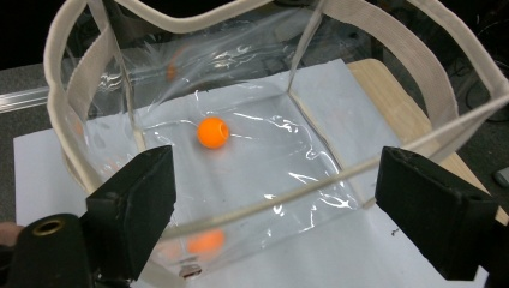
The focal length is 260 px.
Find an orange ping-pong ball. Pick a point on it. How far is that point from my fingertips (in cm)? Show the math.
Where the fingertips would meet: at (274, 158), depth ≈ 11.2 cm
Orange ping-pong ball: at (213, 132), depth ≈ 34.1 cm
Forward = object depth - fingertip depth = 34.1 - 11.2 = 22.9 cm
Right of the fingertips ≈ -6.2 cm
Down from the fingertips ≈ -2.1 cm
Total distance = √(forward² + right² + down²) = √(22.9² + (-6.2)² + (-2.1)²) = 23.8 cm
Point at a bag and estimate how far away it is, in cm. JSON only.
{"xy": [331, 79], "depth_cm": 43.5}
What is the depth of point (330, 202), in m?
0.336
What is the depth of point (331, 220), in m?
0.325
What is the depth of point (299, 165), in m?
0.356
